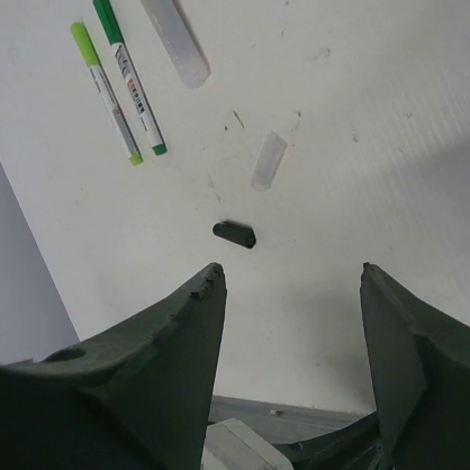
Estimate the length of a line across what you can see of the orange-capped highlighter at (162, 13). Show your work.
True size ≈ 2.0 cm
Edges: (150, 20), (175, 7)
Size in the image = √((175 - 150)² + (20 - 7)²) = 28 px
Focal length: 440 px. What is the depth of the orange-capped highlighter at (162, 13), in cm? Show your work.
Distance = focal length · true size / size in the image = 440 · 2.0 / 28 = 31.4 cm
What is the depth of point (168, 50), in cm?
31.0
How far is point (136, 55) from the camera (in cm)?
36.6
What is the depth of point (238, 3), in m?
0.273
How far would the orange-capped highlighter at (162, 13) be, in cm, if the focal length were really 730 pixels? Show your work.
Distance = focal length · true size / size in the image = 730 · 2.0 / 28 = 52.1 cm
